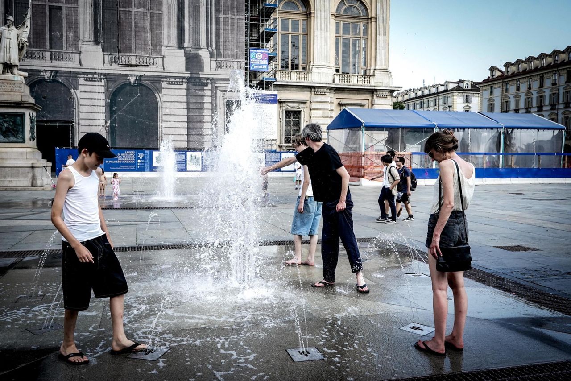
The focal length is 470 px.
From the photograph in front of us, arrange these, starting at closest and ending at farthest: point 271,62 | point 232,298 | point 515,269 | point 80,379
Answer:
point 80,379, point 232,298, point 515,269, point 271,62

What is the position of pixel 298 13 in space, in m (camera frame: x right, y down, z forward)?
(1.06, -14.28, 37.75)

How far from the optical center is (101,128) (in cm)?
3064

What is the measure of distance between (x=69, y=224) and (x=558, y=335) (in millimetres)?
4188

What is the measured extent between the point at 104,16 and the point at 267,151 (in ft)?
45.8

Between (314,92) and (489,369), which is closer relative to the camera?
(489,369)

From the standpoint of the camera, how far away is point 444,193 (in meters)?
3.59

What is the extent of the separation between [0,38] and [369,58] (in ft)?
91.6

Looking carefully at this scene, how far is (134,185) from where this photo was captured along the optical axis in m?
23.2

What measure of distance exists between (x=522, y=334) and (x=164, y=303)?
11.3ft

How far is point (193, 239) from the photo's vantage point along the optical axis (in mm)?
8492

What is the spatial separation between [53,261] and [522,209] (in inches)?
498

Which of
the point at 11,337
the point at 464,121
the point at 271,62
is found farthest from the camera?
the point at 271,62

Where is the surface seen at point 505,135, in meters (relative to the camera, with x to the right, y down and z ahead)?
(13.75, -3.45, 29.27)

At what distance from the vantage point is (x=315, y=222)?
671 centimetres

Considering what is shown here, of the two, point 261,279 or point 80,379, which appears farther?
point 261,279

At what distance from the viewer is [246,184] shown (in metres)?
8.48

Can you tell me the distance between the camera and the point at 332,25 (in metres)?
37.8

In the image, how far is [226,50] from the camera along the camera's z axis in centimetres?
3281

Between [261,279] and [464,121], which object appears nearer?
[261,279]

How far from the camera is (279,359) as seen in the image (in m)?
3.59

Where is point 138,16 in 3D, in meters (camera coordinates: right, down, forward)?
(-9.81, -11.56, 31.12)

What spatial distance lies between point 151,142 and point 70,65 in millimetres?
6908
